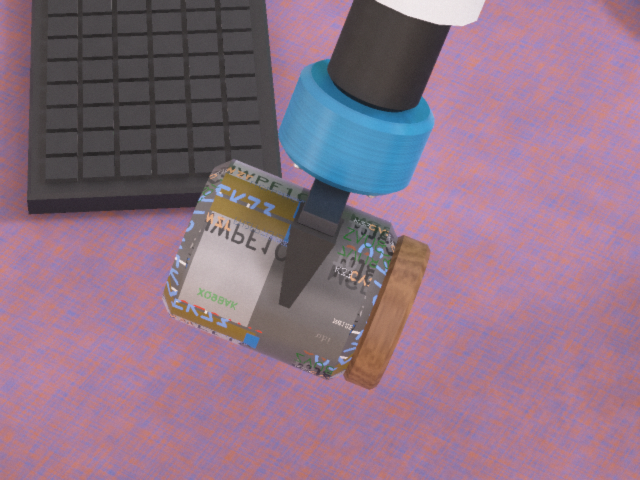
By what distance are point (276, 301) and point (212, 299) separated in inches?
1.06

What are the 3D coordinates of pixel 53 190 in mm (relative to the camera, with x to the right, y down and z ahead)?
(-135, -25, 1125)

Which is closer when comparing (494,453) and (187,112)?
(494,453)

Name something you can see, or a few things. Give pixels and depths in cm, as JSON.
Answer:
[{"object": "jar", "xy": [249, 271], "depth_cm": 91.1}]

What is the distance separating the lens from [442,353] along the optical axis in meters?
1.068

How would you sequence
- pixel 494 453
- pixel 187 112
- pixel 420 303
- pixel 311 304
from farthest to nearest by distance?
pixel 187 112, pixel 420 303, pixel 494 453, pixel 311 304

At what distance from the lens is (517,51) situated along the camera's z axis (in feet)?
4.032

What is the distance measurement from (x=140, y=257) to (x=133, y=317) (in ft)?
0.135

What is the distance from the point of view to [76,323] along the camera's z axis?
3.540ft

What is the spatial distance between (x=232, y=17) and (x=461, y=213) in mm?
183

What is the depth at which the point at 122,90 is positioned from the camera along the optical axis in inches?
46.29

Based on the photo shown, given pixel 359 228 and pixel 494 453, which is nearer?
pixel 359 228

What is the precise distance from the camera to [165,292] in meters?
0.930

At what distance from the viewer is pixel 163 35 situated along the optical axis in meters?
1.208

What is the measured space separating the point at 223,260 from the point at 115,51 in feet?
1.051

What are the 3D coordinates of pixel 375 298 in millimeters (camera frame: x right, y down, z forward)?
(23, 24, 916)

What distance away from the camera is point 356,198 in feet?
3.753

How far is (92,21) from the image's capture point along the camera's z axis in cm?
121.6
